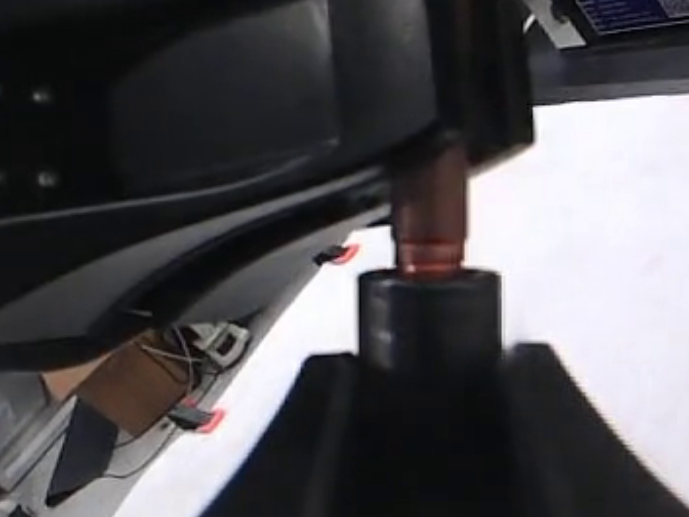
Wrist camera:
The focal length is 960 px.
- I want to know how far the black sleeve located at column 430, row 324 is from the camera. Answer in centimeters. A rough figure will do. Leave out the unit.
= 11
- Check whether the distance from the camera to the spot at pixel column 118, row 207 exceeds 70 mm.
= yep
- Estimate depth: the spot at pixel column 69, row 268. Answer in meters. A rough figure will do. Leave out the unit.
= 0.13
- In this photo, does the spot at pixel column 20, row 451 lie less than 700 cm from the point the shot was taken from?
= yep
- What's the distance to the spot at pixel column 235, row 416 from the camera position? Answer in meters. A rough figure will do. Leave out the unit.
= 0.68
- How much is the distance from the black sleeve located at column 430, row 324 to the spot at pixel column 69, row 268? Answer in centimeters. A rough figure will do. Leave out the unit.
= 5
